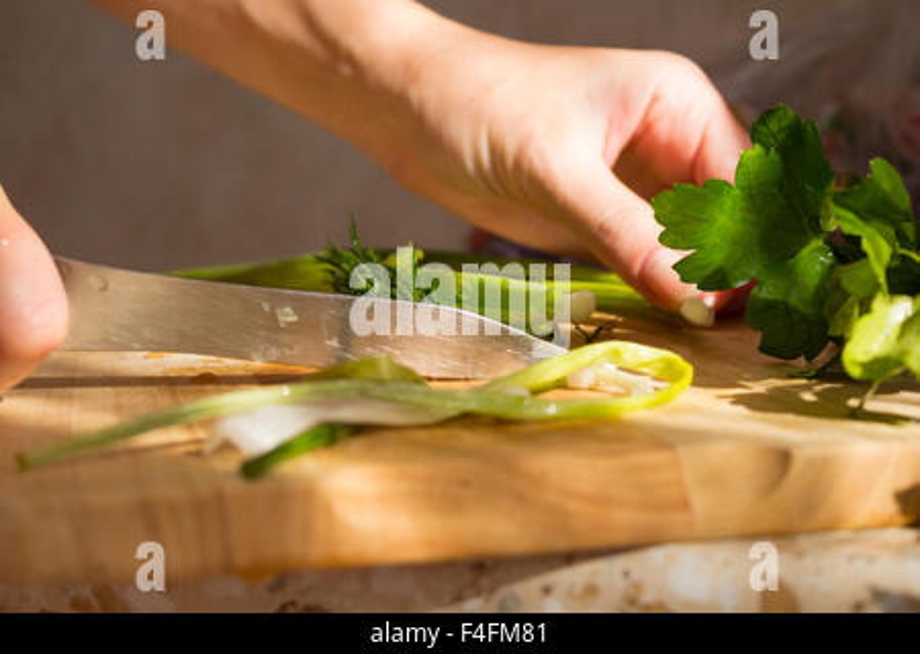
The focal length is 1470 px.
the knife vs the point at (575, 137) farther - The point at (575, 137).
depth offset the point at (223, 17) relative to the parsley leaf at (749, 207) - 16.6 cm.
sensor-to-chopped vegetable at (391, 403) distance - 35.4 cm.
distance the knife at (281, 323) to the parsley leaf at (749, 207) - 13.3 cm.
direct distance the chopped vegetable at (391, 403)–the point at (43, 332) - 8.8 cm.
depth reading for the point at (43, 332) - 36.3 cm.
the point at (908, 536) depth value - 35.3 cm.
